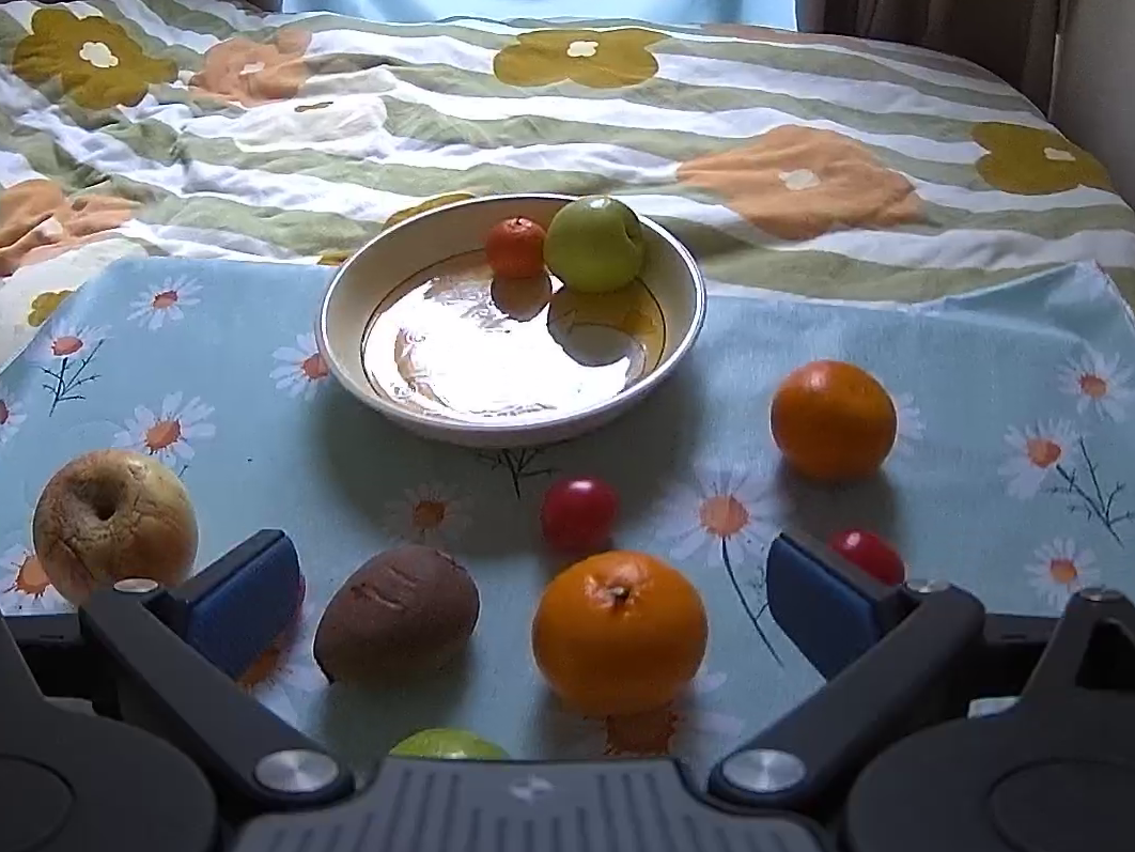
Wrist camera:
Starting a slow upward pan at the bottom of the picture, which would a viewer see before the other: the tangerine at <622, 622> or the green apple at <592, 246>?
the tangerine
Measuring sideways from the blue daisy cloth at <1038, 473>, which edge of the frame, right or left, could a ruler reach in the shortest distance?
right
A puck slides from the blue daisy cloth at <1038, 473> horizontally toward the right border of the image. Will it go over the image's central vertical line?
no
